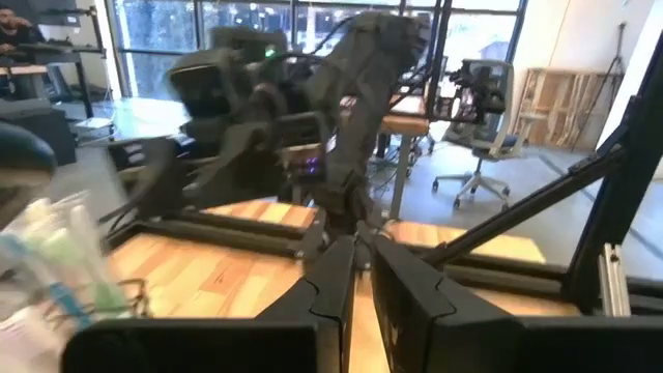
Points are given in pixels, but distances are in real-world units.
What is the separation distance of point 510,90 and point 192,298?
74.65 inches

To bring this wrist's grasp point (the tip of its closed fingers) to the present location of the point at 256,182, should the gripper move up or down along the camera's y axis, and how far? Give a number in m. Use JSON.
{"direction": "up", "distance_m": 0.024}

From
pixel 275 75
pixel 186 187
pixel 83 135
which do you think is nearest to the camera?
pixel 186 187

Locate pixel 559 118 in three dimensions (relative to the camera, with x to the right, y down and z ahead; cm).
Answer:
(269.7, -84.8, 396.3)

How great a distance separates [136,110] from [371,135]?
4.84m

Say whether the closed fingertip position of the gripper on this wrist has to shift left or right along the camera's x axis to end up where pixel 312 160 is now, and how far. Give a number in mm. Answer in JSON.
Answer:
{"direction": "left", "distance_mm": 28}

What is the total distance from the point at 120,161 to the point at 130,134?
12.693 feet

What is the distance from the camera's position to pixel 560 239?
233.2 centimetres

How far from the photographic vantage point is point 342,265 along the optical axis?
81 millimetres

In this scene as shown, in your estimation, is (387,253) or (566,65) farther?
(566,65)

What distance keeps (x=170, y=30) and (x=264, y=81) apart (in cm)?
513.5

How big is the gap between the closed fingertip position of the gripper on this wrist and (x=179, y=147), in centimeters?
20.6

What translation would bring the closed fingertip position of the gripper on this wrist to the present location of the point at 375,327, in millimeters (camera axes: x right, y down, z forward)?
(43, 158, 318)

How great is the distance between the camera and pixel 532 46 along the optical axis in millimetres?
3765

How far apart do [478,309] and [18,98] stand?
3997mm

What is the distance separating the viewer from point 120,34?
4626 millimetres

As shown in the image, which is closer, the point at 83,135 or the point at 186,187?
the point at 186,187

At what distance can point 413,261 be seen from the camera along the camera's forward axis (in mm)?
84

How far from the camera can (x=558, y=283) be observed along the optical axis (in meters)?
0.50

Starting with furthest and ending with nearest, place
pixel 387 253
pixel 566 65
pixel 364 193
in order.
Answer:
1. pixel 566 65
2. pixel 364 193
3. pixel 387 253

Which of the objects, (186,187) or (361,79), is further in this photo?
(361,79)

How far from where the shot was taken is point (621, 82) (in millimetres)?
3694

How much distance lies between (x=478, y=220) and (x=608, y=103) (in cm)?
271.0

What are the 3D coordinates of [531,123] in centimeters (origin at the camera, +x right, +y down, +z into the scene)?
(151.0, -50.2, 253.7)

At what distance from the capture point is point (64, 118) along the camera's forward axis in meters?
2.95

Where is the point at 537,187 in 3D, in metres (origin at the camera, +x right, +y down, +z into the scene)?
(1.869, -0.025, 3.062)

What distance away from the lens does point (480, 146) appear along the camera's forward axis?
254.0 centimetres
